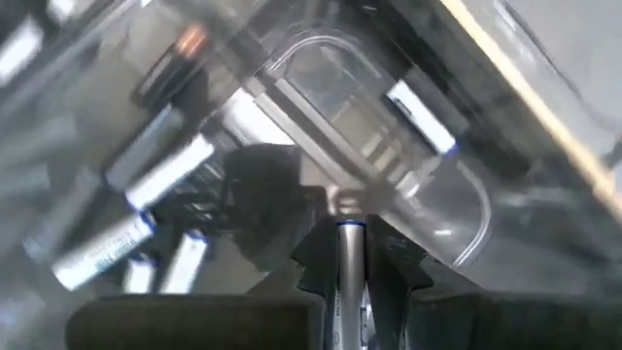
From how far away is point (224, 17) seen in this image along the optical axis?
14.6 cm

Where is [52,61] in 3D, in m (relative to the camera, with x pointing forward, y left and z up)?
(0.137, 0.115, 0.051)

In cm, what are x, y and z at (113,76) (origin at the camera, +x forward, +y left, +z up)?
(14.0, 9.1, 4.5)

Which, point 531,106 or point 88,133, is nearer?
point 88,133

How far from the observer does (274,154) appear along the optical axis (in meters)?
0.150

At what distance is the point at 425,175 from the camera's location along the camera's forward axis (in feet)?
0.531

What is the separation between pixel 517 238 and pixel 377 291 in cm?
12.1

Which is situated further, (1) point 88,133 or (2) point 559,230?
(2) point 559,230

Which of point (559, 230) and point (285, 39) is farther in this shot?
point (559, 230)

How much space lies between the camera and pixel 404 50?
0.510 feet

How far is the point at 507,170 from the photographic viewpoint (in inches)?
6.60

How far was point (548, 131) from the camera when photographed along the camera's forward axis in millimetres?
165

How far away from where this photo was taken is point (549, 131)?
16.5 cm

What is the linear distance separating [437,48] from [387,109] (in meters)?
0.039

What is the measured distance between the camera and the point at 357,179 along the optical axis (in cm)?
15.6

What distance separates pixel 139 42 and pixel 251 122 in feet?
0.200

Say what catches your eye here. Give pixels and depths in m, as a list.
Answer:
- silver battery (347, 255): 0.091 m

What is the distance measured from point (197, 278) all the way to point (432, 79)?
5.79 inches
